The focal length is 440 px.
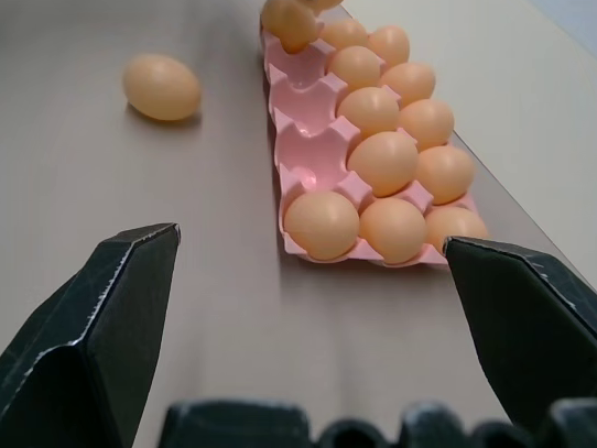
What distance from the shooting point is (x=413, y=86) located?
0.34 metres

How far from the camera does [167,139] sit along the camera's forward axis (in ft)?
0.90

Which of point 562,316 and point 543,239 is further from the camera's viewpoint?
point 543,239

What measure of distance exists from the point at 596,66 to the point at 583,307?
2.254 feet

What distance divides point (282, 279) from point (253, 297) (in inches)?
0.85

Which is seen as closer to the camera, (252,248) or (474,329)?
(474,329)

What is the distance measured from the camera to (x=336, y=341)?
0.745ft

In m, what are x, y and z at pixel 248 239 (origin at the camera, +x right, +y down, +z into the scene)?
(-0.029, 0.009, 0.251)

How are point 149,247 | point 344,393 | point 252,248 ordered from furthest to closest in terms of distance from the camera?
point 252,248 > point 344,393 > point 149,247

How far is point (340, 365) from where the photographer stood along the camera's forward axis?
0.716 ft

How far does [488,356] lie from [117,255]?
0.07 metres

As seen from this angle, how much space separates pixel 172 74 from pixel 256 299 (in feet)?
0.48

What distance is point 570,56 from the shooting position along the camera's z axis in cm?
59.2

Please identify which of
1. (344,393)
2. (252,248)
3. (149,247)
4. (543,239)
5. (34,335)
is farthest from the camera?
(543,239)

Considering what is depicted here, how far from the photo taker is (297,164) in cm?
28.3

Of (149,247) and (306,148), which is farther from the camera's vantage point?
(306,148)

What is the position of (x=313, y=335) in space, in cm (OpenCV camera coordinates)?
(0.8, 5.7, 22.5)

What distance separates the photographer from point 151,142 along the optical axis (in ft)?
0.88

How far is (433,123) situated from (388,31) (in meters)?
0.11

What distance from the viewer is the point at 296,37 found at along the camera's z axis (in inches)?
12.91

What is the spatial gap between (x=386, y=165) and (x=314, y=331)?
109mm

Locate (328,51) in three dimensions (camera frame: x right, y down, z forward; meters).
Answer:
(0.024, -0.136, 0.341)

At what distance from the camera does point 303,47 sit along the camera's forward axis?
33.7 cm
